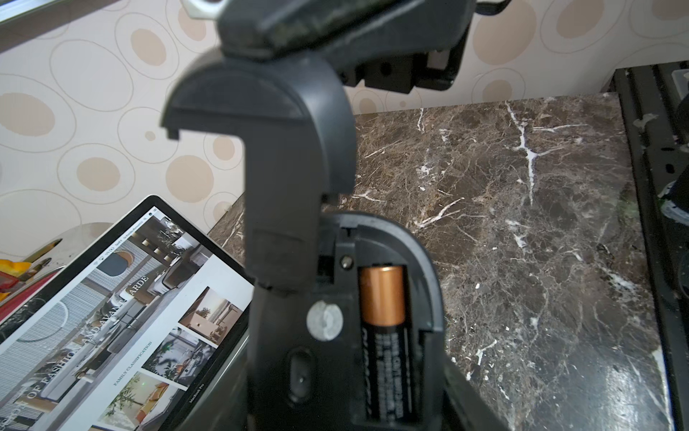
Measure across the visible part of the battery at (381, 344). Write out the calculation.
Real span ≈ 1.3 cm
Opposite edges: (362, 346), (408, 342)
Apparent span = √((408 − 362)² + (346 − 342)²) = 46 px
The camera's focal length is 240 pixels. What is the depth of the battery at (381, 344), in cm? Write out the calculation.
Depth = focal length × real span / apparent span = 240 × 1.3 / 46 = 6.8 cm
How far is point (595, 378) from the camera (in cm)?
21.0
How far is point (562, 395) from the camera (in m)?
0.210
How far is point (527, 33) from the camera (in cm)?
45.9
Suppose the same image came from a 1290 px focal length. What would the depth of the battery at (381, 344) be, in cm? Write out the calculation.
Depth = focal length × real span / apparent span = 1290 × 1.3 / 46 = 36.5 cm
